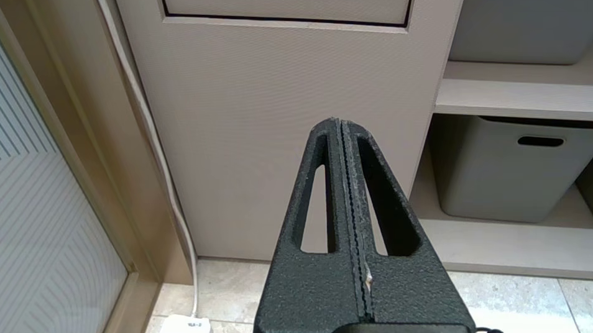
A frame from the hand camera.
Is the tiled floor at pixel column 528, row 313 less than 40 centimetres from the camera? Reply YES or NO. -> NO
Does point column 485, row 293 lie farther from the camera than point column 224, row 137? Reply YES or NO. -> YES
need distance point column 224, row 137 to the tiled floor at pixel column 528, row 313 -> 68.4 centimetres
What's the range from the camera to point column 494, row 220? -> 89.6 centimetres
